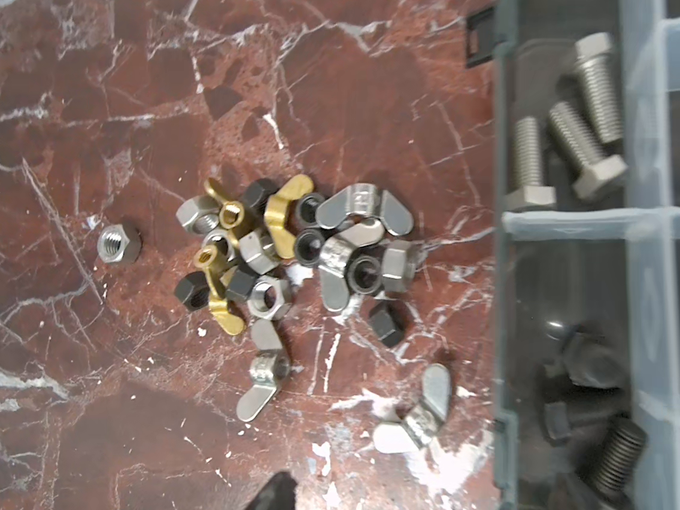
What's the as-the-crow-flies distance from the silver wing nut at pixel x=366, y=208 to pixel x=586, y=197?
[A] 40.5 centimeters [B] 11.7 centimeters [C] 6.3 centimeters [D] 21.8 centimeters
[B]
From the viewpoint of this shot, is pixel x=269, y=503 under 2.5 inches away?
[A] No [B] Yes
[A]
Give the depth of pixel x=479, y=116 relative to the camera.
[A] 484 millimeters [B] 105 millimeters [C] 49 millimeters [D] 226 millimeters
[D]
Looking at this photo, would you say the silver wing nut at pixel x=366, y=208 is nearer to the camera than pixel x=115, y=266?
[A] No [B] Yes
[B]
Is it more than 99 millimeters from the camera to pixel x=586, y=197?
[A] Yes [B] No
[A]
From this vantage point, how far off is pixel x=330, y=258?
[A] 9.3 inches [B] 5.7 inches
[A]
